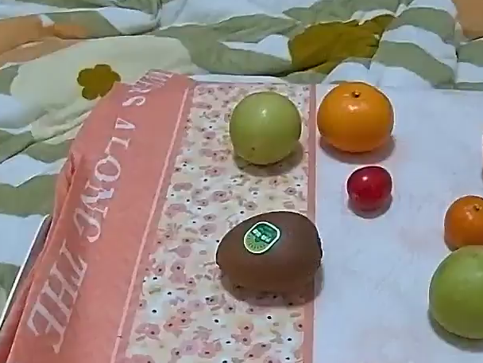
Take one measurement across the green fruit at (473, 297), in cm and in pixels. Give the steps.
True size ≈ 5.3 cm
Edges: (473, 246), (473, 338)
Size in the image = 338 − 246 = 92 px
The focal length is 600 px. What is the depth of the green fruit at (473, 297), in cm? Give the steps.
Distance from the camera = focal length × true size / size in the image = 600 × 5.3 / 92 = 34.6 cm
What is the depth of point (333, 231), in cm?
40.5
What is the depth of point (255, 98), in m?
0.434
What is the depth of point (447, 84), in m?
0.856
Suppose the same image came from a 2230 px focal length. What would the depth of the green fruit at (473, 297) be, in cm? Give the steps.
Distance from the camera = focal length × true size / size in the image = 2230 × 5.3 / 92 = 128.5 cm
